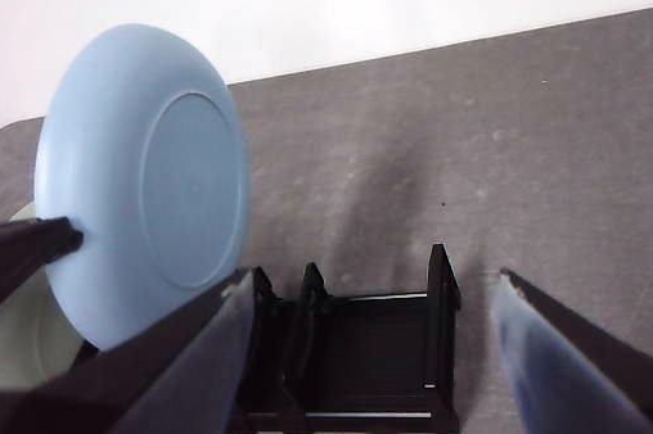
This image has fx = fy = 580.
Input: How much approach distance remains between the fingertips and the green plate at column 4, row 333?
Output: 9 inches
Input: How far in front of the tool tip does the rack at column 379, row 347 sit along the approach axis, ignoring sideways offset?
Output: 11 inches
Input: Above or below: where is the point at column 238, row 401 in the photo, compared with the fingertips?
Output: below
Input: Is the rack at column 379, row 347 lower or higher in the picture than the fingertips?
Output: lower
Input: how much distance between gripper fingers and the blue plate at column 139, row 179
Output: 8 inches
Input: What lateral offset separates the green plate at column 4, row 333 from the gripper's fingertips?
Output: 10 inches left
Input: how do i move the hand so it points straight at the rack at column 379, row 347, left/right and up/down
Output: 0 inches right; 10 inches down
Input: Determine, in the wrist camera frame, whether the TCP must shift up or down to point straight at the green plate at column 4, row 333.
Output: down
